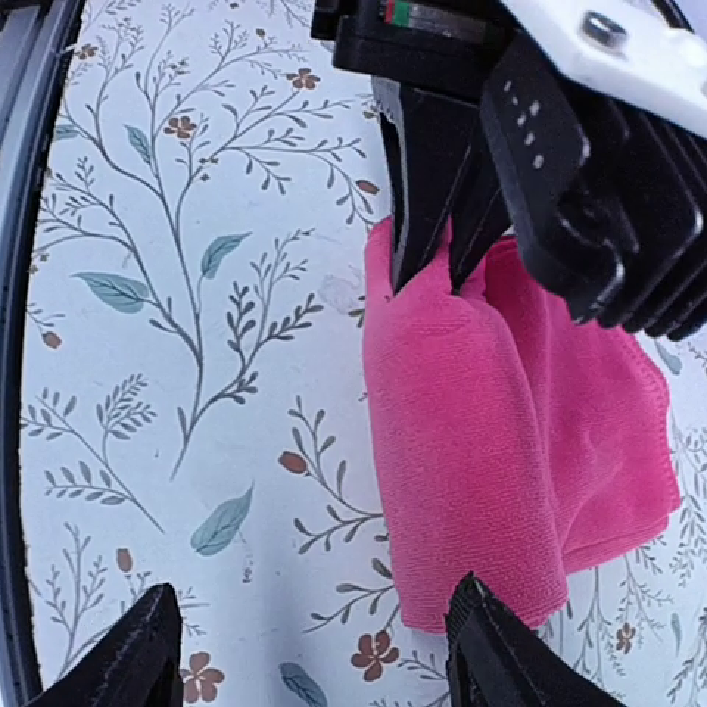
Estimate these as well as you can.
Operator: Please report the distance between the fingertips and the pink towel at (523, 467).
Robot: From the end effector fingertips to the pink towel at (523, 467) it is 0.071 m.
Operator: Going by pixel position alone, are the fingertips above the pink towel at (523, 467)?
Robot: No.
